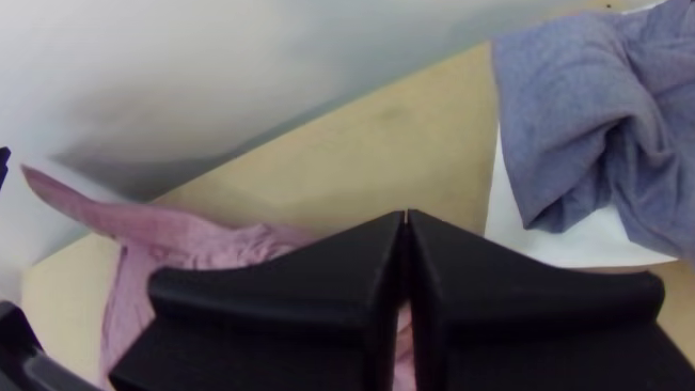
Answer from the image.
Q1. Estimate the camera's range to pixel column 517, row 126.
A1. around 20.4 cm

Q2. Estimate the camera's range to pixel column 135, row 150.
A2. around 42.9 cm

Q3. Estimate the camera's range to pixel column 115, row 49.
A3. around 31.3 cm

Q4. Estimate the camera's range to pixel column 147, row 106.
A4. around 38.3 cm

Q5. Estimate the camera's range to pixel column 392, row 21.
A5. around 37.5 cm

